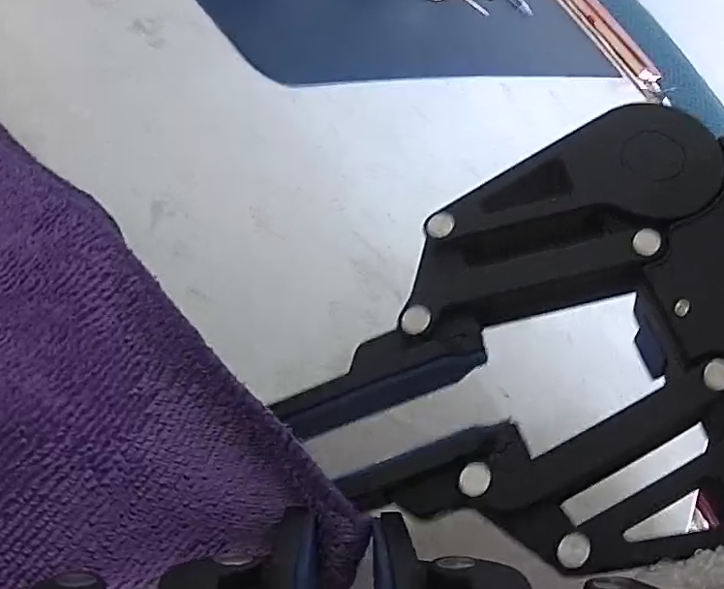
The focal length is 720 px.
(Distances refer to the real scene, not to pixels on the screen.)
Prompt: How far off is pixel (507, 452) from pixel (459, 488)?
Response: 0.6 in

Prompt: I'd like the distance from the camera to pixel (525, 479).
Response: 6.5 in

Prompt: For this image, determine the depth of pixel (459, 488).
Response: 6.8 in

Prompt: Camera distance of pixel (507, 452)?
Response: 6.7 in

